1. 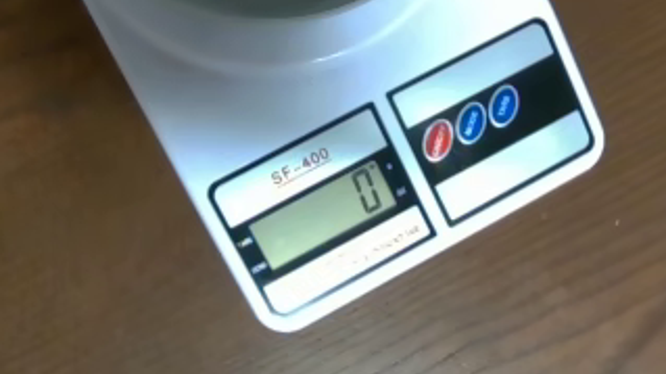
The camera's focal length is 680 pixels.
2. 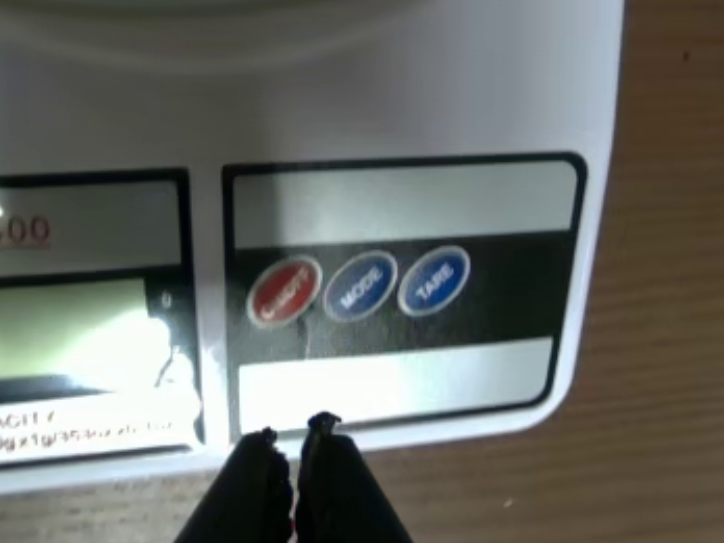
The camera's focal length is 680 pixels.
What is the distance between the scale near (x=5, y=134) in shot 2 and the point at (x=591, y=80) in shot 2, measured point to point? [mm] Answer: 101 millimeters
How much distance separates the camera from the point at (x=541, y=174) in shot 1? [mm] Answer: 259 millimeters
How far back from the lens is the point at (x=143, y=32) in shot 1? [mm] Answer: 221 millimeters
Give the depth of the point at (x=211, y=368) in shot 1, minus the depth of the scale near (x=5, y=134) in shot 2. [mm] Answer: 158 millimeters
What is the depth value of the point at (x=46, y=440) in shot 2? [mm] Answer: 120 millimeters
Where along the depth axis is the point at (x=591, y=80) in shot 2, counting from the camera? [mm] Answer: 125 millimeters
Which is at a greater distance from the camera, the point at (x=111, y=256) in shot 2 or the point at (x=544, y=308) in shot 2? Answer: The point at (x=544, y=308) in shot 2
